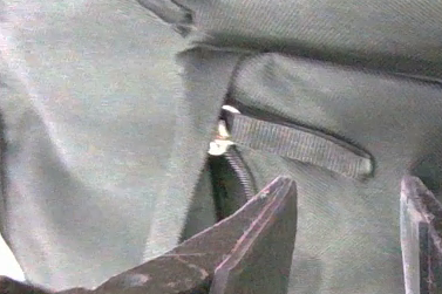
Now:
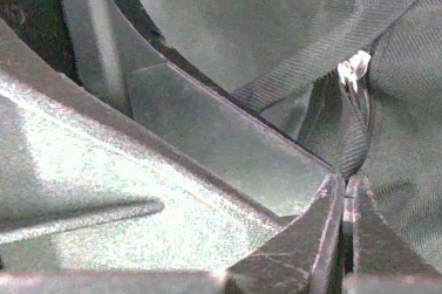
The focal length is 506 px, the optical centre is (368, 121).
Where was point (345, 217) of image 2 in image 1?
on the gripper
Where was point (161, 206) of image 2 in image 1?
out of view
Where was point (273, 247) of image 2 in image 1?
on the gripper
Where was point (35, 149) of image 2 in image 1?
out of view
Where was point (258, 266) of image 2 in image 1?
on the gripper
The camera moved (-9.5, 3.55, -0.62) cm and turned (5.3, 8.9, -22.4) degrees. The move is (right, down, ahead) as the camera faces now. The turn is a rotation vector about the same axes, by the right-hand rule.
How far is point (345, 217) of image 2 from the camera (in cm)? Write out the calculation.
Same point in image 1: it moves with the camera, so can't triangulate
Estimated depth ≈ 10.8 cm
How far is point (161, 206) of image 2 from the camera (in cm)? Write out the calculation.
Same point in image 1: out of view, so can't triangulate
Estimated depth ≈ 11.5 cm
